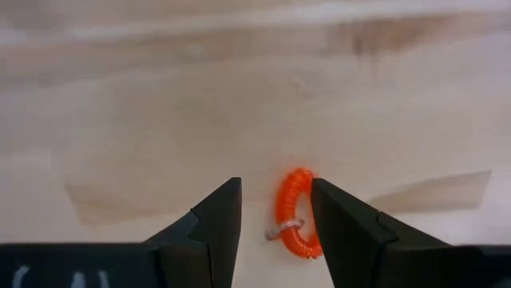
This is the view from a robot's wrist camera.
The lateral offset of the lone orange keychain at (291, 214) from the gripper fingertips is 1.1 cm right.
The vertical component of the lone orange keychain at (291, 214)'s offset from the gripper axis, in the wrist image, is 3.9 cm down.
